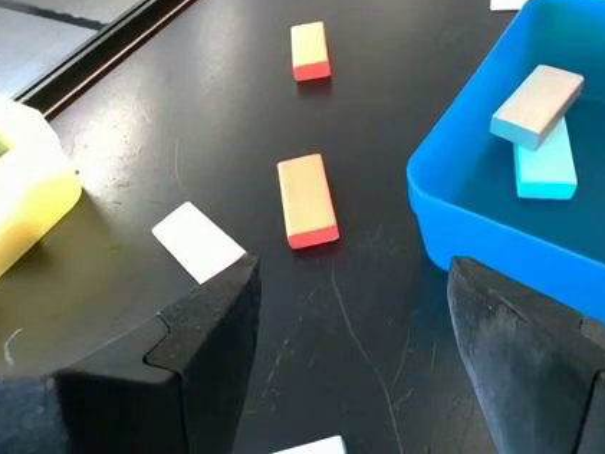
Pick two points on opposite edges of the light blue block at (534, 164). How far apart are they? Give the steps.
Real size ≈ 3.2 cm
Opposite edges: (513, 169), (572, 157)
Size in pixels = √((572 - 513)² + (169 - 157)²) = 60 px
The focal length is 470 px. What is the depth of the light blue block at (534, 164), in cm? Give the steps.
Depth = focal length × real size / size in pixels = 470 × 3.2 / 60 = 25.1 cm
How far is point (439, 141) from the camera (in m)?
0.241
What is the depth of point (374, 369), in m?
0.223
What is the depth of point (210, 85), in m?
0.398
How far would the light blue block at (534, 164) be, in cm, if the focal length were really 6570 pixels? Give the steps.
Depth = focal length × real size / size in pixels = 6570 × 3.2 / 60 = 350.4 cm
